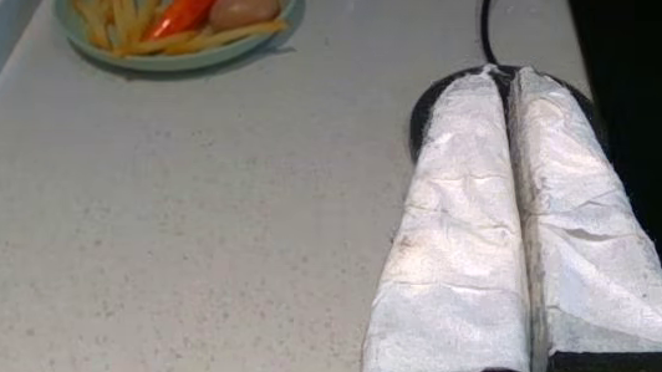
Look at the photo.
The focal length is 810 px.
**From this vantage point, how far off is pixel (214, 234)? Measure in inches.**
Around 21in

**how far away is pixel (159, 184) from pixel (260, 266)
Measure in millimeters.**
Around 102mm

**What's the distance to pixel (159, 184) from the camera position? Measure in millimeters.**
Around 566mm

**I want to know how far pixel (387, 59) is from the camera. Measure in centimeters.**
Around 65cm

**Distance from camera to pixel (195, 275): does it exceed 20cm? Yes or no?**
Yes

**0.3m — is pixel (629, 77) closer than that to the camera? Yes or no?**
No

